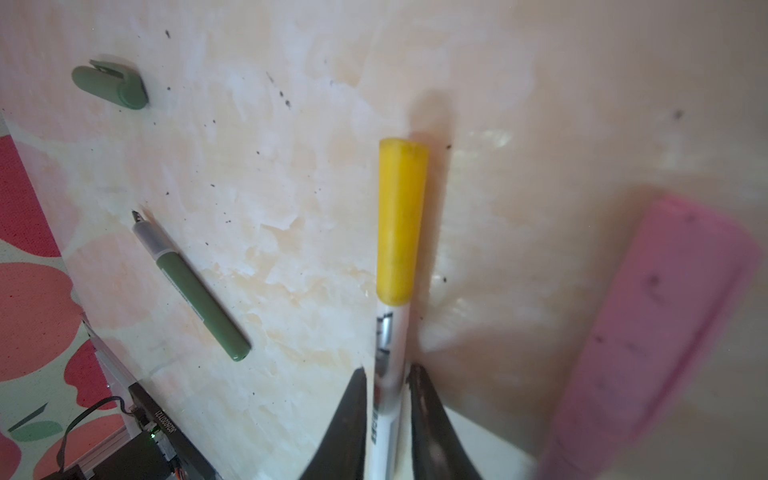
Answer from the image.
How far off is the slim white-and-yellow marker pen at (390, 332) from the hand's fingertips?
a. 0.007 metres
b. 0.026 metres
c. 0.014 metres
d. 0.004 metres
b
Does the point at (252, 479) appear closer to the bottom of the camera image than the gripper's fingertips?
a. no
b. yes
b
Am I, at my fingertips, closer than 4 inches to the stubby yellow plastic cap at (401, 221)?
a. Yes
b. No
a
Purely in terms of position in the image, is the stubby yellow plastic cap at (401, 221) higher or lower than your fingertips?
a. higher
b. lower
a
